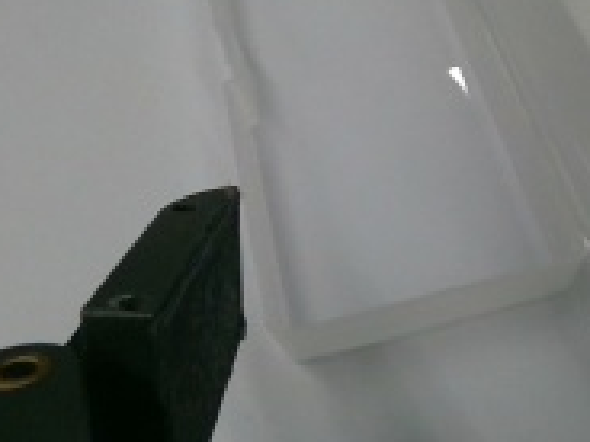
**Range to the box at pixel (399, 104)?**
Approximately 0.197 metres.

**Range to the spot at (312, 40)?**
Approximately 0.215 metres.

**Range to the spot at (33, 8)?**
Approximately 0.247 metres.

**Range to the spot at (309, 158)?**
Approximately 0.194 metres.

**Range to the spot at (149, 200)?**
Approximately 0.198 metres.

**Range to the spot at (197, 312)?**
Approximately 0.082 metres.

